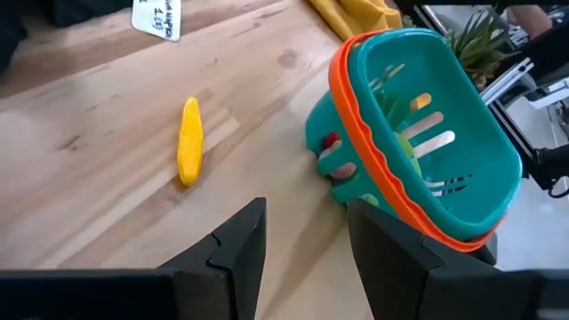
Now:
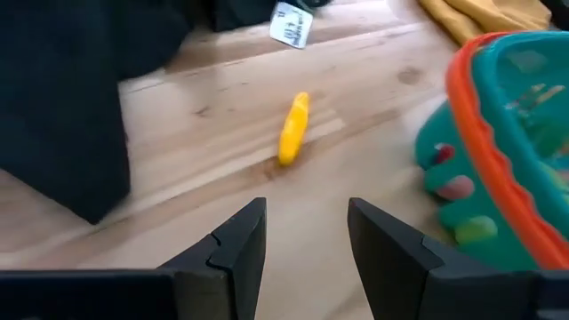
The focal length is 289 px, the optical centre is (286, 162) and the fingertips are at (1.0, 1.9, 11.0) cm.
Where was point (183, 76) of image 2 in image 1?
[29, 98]
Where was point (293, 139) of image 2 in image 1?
[193, 157]
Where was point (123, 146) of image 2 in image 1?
out of view
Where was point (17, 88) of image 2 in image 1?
out of view
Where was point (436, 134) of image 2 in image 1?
[323, 124]
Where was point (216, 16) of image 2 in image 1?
[54, 3]
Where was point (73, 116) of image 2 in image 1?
out of view
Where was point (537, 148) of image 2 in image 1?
[391, 120]
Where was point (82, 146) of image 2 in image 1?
out of view
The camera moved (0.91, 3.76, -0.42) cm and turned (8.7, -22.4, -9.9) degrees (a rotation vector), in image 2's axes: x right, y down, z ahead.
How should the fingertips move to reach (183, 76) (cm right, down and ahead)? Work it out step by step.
Match in image 1: (29, 98)
Lens distortion: small
With the camera's turn undone = (29, 98) rotated by (-8.7, 22.4, 9.9) degrees = (196, 126)
Shift in y = 126 − 76 = 50 px
Pixels from centre = 126 − 162 = -36 px
Depth = (focal length × move down − pixels from centre × move ahead) ÷ shift = (289 × 3.76 − (-36) × (-0.42)) ÷ 50 = (1086.64 − 15.12) ÷ 50 = 1071.52 ÷ 50 = 21.4 cm
Right of the camera = (x − centre x) × depth ÷ focal length = (183 − 286) × 21.4 ÷ 289 = -7.6 cm
Down from the camera = (y − centre y) × depth ÷ focal length = (76 − 162) × 21.4 ÷ 289 = -6.4 cm
Offset = (right, down, depth) − fingertips = (-7.6, -6.4, 21.4) − (1.0, 1.9, 11.0) = (-8.6, -8.3, 10.4) cm
Is that point where the fingertips would close? no
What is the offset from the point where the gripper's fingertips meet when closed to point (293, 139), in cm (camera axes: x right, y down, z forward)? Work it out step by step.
Match in image 1: (193, 157)
Lens distortion: small
With the camera's turn undone = (193, 157) rotated by (-8.7, 22.4, 9.9) degrees = (307, 195)
Shift in y = 195 − 139 = 56 px
Pixels from centre = 195 − 162 = 33 px
Depth = (focal length × move down − pixels from centre × move ahead) ÷ shift = (289 × 3.76 − 33 × (-0.42)) ÷ 56 = (1086.64 − (-13.86)) ÷ 56 = 1100.5 ÷ 56 = 19.7 cm
Right of the camera = (x − centre x) × depth ÷ focal length = (293 − 286) × 19.7 ÷ 289 = 0.5 cm
Down from the camera = (y − centre y) × depth ÷ focal length = (139 − 162) × 19.7 ÷ 289 = -1.6 cm
Offset = (right, down, depth) − fingertips = (0.5, -1.6, 19.7) − (1.0, 1.9, 11.0) = (-0.5, -3.5, 8.7) cm
Is that point where the fingertips would close? no
